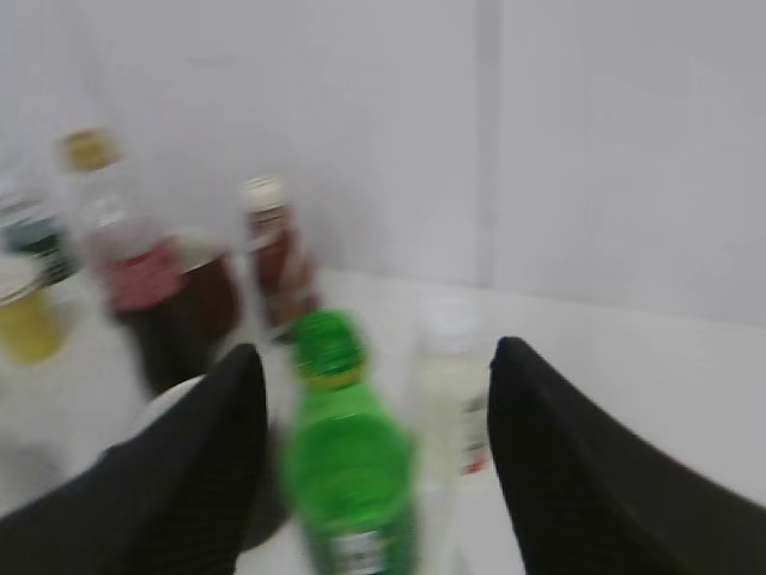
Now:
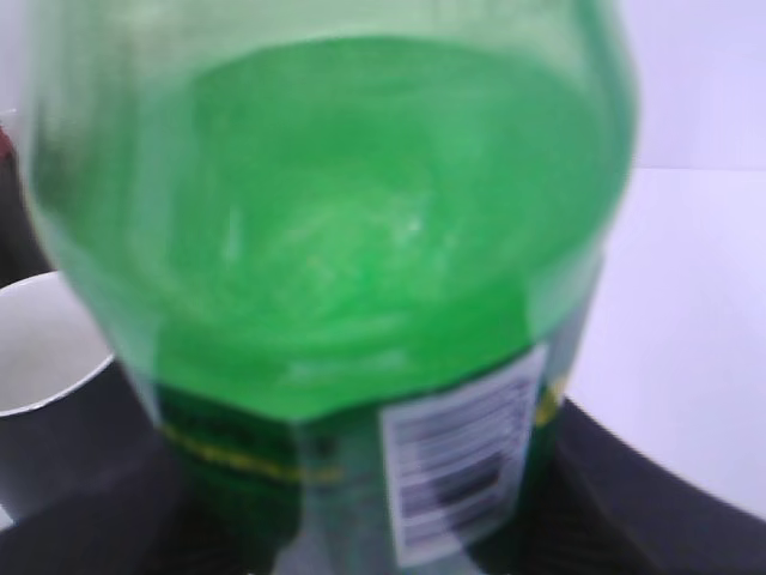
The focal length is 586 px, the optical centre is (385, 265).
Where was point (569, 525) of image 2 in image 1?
on the gripper
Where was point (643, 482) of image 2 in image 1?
on the gripper
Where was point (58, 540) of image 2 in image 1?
on the gripper
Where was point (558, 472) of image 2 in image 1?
on the gripper
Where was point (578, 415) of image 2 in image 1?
on the gripper
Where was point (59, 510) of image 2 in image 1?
on the gripper
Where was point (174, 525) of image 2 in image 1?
on the gripper
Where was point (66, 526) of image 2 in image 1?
on the gripper
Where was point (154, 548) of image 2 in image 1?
on the gripper
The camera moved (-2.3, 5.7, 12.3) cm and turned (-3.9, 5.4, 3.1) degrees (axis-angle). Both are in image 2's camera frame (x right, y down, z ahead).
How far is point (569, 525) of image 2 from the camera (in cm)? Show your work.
Same point in image 1: it moves with the camera, so can't triangulate
Depth by eye ~ 7.0 cm
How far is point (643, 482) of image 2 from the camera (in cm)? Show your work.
Same point in image 1: it moves with the camera, so can't triangulate
Depth by eye ~ 7.1 cm
